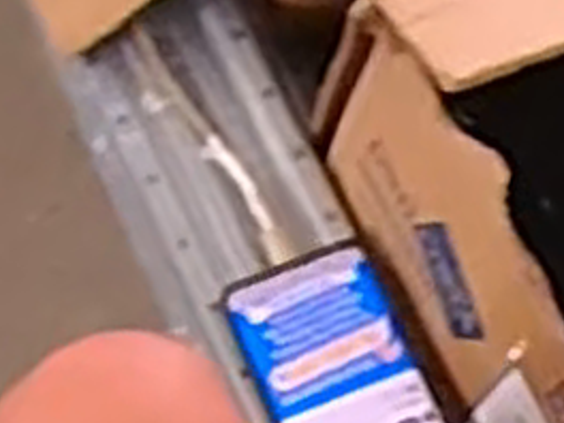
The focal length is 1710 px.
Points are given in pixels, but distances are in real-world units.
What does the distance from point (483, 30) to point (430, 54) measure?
27 mm

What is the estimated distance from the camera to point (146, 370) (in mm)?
466

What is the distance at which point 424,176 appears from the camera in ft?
2.512

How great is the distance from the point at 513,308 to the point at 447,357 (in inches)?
2.93

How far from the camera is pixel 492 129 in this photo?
0.803m

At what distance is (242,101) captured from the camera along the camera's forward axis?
85.1 cm

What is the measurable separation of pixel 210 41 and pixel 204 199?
0.084 m

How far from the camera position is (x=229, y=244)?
32.35 inches

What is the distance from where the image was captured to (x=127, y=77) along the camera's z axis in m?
0.849

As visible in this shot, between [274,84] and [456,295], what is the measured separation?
0.511 feet

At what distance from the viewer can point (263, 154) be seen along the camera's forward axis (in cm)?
84.0

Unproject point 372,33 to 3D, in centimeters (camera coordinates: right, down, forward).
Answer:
(4.1, -8.0, 77.1)

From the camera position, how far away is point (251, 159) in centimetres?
83.8

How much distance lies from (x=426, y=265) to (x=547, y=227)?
0.062 m

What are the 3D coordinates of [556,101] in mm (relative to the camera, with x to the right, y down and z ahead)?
(129, -52, 804)

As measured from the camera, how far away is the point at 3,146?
0.996 m

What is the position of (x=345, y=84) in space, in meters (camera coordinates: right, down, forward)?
(0.030, -0.060, 0.806)

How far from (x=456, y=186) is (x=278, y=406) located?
0.133m
